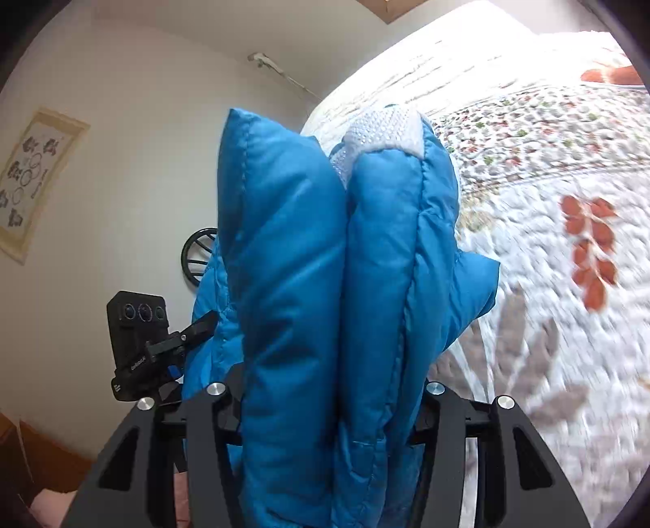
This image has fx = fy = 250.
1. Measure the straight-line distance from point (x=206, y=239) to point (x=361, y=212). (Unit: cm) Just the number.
126.9
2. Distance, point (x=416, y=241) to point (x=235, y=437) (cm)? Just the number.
8.5
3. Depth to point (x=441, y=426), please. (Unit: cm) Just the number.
6.2
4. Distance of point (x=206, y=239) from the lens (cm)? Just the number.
116.9
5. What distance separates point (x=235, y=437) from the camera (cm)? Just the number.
6.8
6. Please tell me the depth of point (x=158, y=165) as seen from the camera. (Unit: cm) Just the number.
101.9
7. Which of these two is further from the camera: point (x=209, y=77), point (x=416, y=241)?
point (x=209, y=77)
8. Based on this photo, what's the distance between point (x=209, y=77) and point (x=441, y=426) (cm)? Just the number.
190.6
